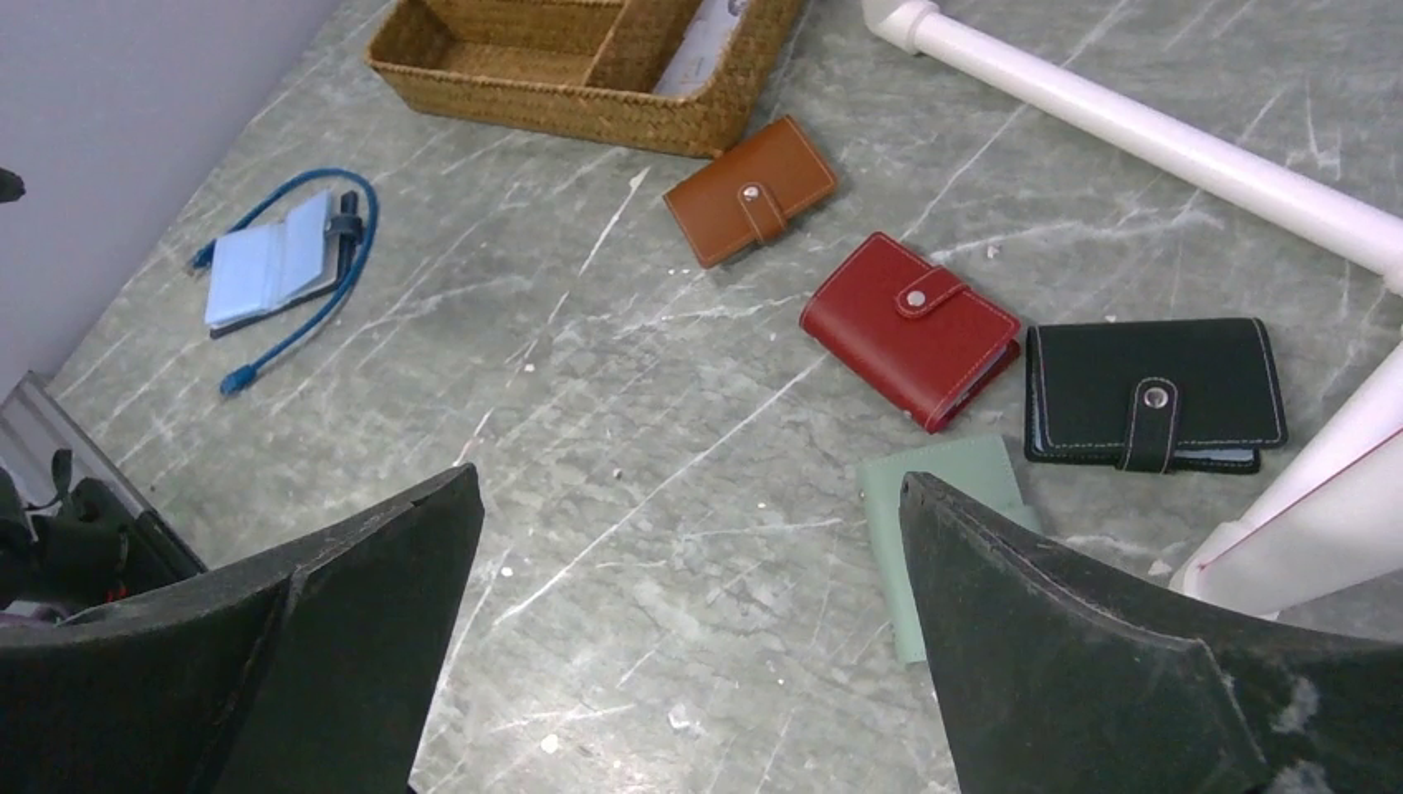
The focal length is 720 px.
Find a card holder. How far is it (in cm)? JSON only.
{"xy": [1152, 392], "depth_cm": 34.6}
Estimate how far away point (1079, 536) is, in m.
0.36
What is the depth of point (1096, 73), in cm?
44.8
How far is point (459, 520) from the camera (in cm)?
13.5
